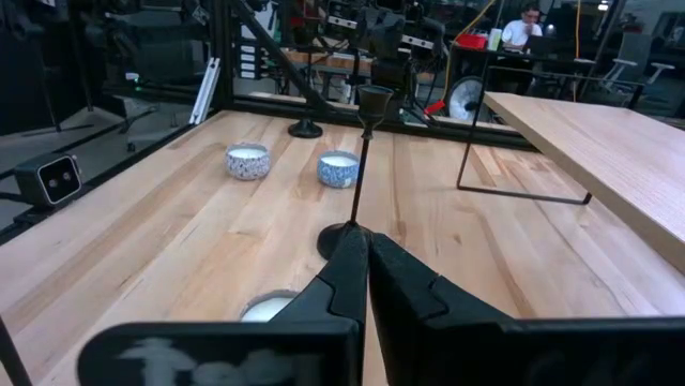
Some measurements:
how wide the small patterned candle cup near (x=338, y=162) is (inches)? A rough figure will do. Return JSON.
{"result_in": 2}
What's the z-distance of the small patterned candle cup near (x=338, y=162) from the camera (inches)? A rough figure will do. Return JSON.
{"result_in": 20}
